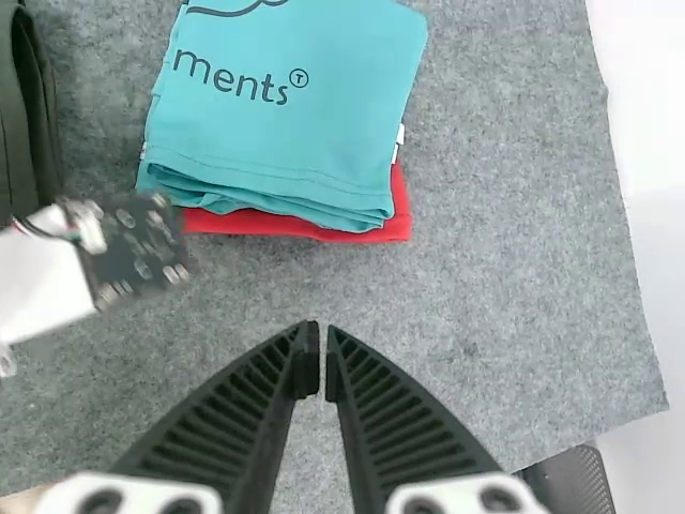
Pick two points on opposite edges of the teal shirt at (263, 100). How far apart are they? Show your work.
Actual span ≈ 14.5 cm
Edges: (154, 84), (401, 120)
Apparent span = √((401 − 154)² + (120 − 84)²) = 250 px
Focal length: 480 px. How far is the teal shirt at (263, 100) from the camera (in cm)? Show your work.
Depth = focal length × actual span ÷ apparent span = 480 × 14.5 ÷ 250 = 27.8 cm
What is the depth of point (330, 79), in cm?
29.3
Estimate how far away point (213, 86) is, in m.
0.271
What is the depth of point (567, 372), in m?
0.403
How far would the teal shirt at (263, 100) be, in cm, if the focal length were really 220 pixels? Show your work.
Depth = focal length × actual span ÷ apparent span = 220 × 14.5 ÷ 250 = 12.8 cm
